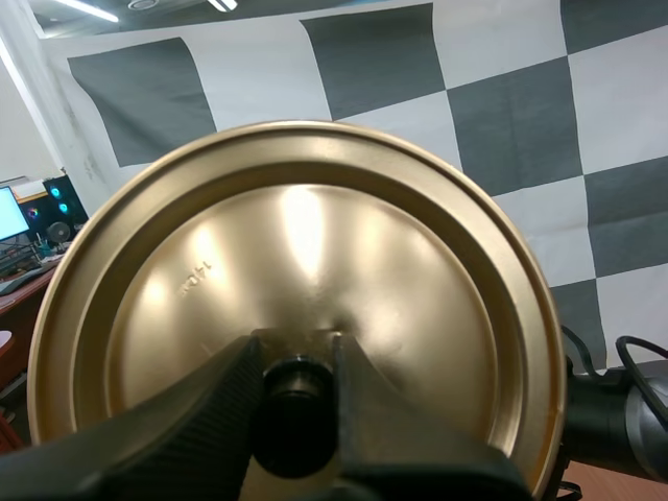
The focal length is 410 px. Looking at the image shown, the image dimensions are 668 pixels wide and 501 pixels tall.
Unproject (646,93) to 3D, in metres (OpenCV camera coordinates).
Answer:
(0.390, -0.200, 0.514)

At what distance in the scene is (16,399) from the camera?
2728 mm

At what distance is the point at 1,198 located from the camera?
3201 millimetres

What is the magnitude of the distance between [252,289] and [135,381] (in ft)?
0.178

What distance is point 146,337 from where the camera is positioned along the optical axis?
14.6 cm

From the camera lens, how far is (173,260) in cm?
14.7

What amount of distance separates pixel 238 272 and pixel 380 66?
1.555 feet

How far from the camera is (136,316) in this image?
0.147 metres

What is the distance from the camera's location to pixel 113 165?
575 millimetres

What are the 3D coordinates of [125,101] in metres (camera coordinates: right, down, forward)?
(-0.299, -0.205, 0.558)

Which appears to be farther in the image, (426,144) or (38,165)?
(38,165)

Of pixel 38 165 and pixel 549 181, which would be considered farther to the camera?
pixel 38 165

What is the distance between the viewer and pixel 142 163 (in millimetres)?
576

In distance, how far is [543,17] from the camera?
0.510 metres

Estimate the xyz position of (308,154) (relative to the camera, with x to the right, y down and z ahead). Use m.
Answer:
(-0.012, -0.034, 0.145)

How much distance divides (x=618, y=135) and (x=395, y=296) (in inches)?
21.37

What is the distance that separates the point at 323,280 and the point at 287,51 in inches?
19.01

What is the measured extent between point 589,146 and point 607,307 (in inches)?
9.49

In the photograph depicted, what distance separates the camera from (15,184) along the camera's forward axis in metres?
3.436

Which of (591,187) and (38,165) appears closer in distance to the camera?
(591,187)

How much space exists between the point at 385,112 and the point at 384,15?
12.1cm
